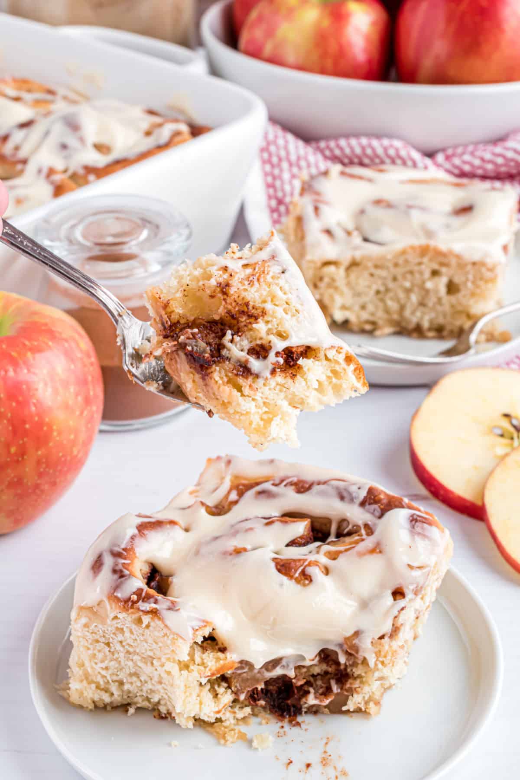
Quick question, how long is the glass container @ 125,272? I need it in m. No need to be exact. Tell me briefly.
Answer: Taking its longest dimension, the glass container @ 125,272 measures about 0.09m.
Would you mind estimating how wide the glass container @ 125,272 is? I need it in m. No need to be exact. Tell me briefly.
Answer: The physical width of the glass container @ 125,272 comes out to 0.05m.
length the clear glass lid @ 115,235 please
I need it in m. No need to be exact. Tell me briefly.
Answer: From one end to the other, the clear glass lid @ 115,235 is roughly 0.06m.
